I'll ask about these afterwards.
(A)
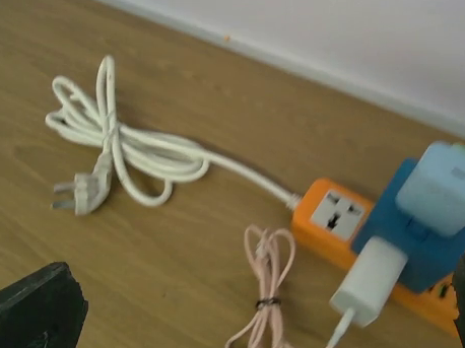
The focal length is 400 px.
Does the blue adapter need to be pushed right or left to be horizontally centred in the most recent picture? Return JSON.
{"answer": "left"}
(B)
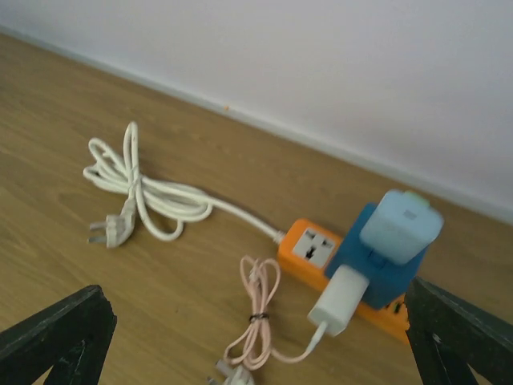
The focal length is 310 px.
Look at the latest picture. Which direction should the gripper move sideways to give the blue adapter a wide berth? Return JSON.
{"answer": "left"}
